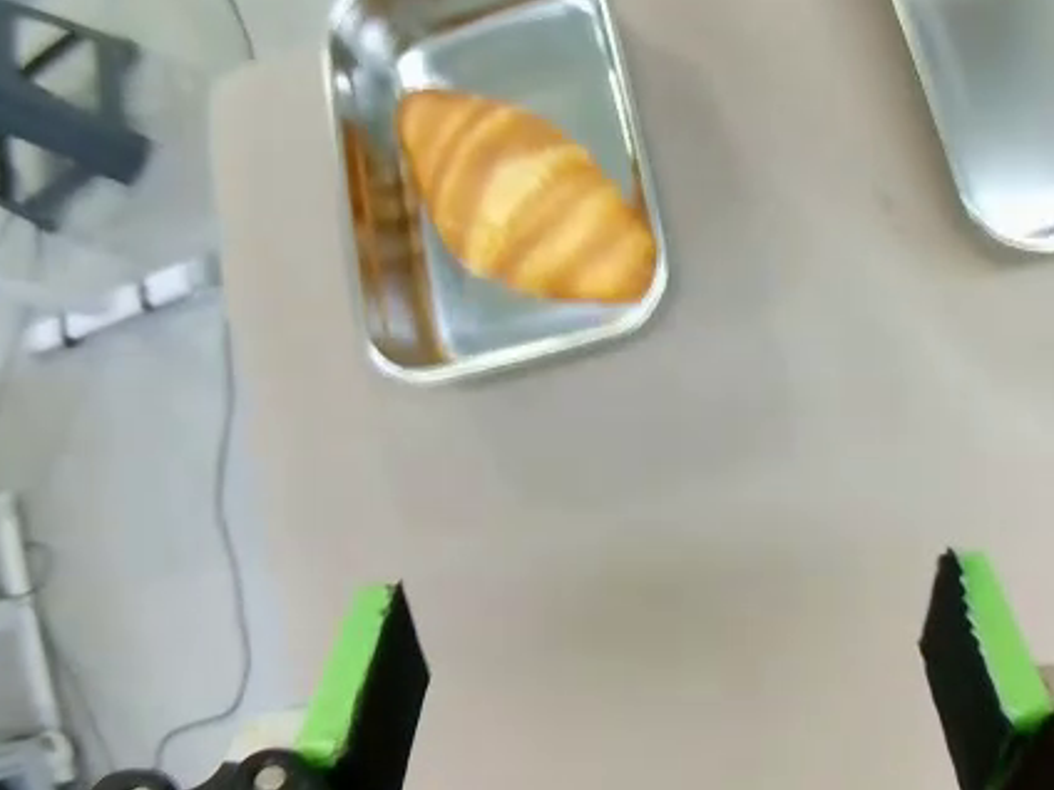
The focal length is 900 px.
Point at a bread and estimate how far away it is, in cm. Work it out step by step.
Position in the image: (530, 195)
Endpoints: (459, 259), (575, 143)
Span in pixels = sqrt((575 - 459)**2 + (259 - 143)**2) = 164 px
Actual span ~ 6.7 cm
Depth = focal length * actual span / span in pixels = 900 * 6.7 / 164 = 36.8 cm
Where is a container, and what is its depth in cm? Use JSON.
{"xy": [550, 31], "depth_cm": 39.7}
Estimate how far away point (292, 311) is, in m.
0.423
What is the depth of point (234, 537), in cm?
140.3
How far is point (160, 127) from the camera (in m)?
1.573
